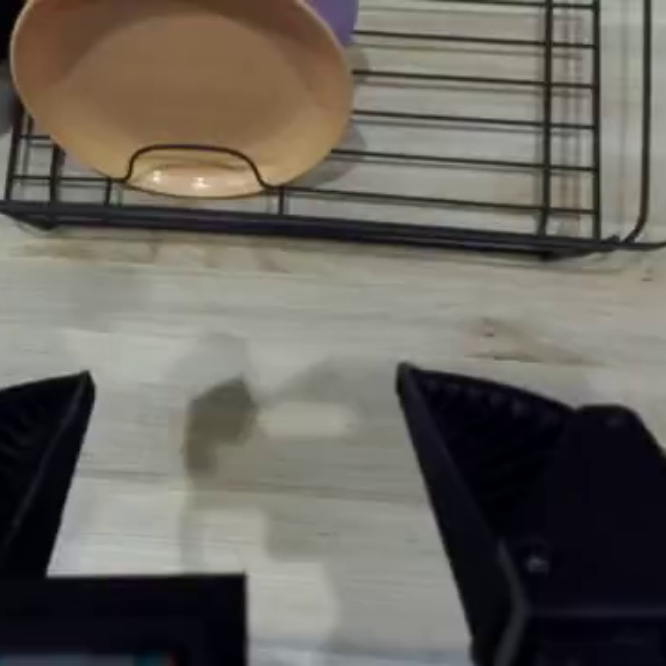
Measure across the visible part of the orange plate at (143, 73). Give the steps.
True span ≈ 17.2 cm
Opposite edges: (23, 98), (350, 98)
Apparent span = 350 − 23 = 327 px
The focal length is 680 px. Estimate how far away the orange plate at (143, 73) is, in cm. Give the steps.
Depth = focal length × true span / apparent span = 680 × 17.2 / 327 = 35.8 cm
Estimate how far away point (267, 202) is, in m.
0.429
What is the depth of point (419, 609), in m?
0.390
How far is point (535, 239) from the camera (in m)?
0.354
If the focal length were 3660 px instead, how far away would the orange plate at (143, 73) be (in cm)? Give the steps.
Depth = focal length × true span / apparent span = 3660 × 17.2 / 327 = 192.5 cm
